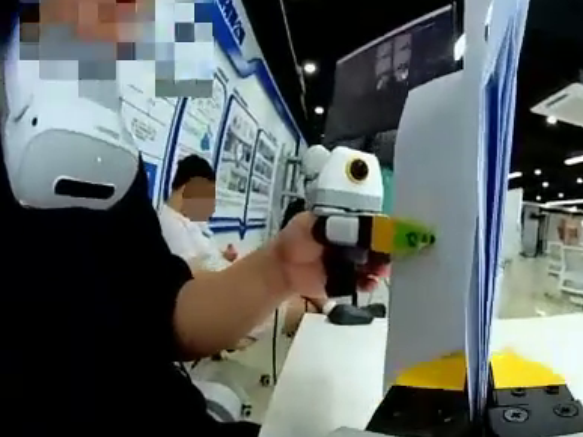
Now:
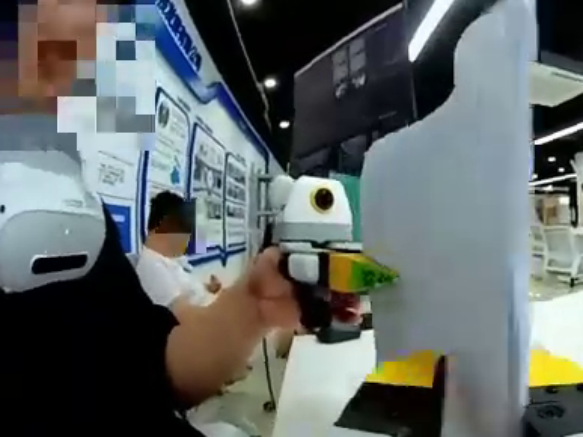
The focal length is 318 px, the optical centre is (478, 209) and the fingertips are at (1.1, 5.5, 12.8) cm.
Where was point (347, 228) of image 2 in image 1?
[378, 201]
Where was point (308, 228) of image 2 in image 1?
[342, 196]
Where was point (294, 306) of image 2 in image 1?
[320, 272]
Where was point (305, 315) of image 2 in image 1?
[329, 282]
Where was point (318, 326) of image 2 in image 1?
[341, 295]
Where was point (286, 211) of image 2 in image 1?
[321, 179]
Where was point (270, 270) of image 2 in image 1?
[300, 235]
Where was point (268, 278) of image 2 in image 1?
[298, 242]
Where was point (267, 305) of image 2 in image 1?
[291, 269]
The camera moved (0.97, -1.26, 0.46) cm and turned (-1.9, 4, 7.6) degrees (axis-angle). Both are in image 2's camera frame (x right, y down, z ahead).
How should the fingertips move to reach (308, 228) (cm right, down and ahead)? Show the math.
Match in image 1: (342, 196)
Lens distortion: too large to triangulate
Depth ≈ 27.0 cm
Right of the camera ≈ -16.1 cm
Down from the camera ≈ 1.7 cm
From the fingertips = (right, down, depth) - fingertips = (-16.1, 1.7, 27.0) - (1.1, 5.5, 12.8) = (-17.2, -3.8, 14.2) cm
If I closed now, would that point be between the fingertips? no
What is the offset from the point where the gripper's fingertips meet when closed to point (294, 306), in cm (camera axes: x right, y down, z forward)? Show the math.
Match in image 1: (320, 272)
Lens distortion: too large to triangulate
Depth ≈ 27.3 cm
Right of the camera ≈ -18.7 cm
Down from the camera ≈ 9.8 cm
From the fingertips = (right, down, depth) - fingertips = (-18.7, 9.8, 27.3) - (1.1, 5.5, 12.8) = (-19.8, 4.3, 14.5) cm
If I closed now, would that point be between the fingertips? no
